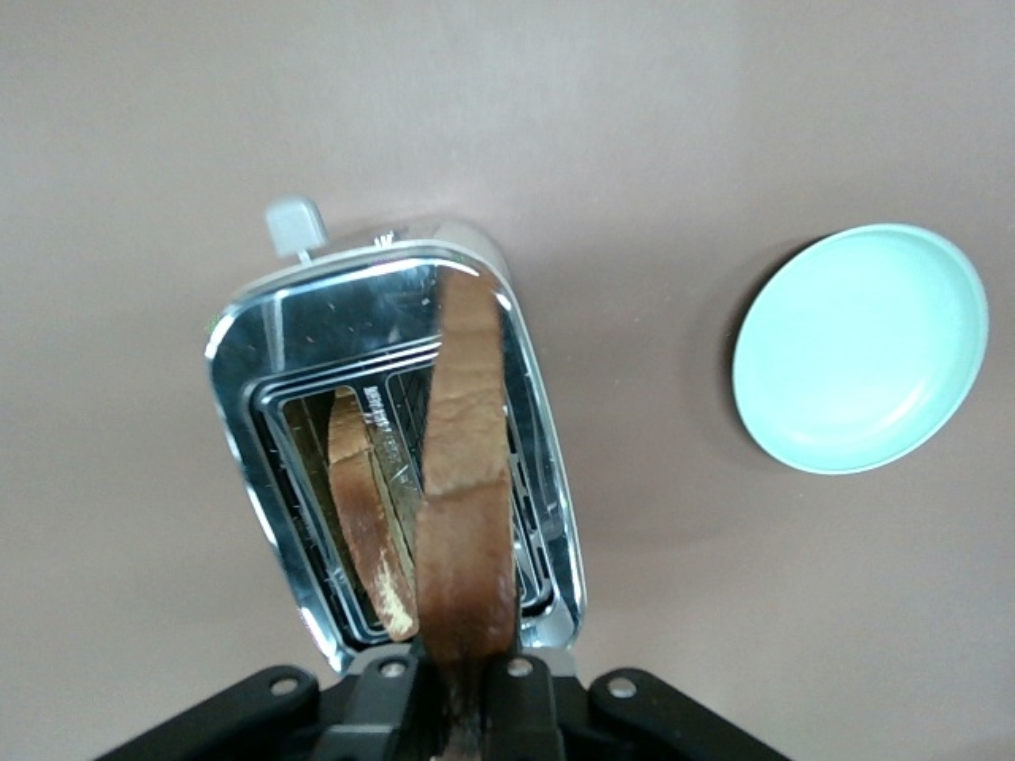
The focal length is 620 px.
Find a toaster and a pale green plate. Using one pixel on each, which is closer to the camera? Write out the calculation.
Toaster: pixel (256, 340), depth: about 27.4 cm
Pale green plate: pixel (860, 351), depth: about 48.8 cm
Comparison: 27.4 < 48.8
Closer to the camera: toaster
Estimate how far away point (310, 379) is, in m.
0.28
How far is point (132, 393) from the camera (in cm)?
46.7
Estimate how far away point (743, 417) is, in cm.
47.8
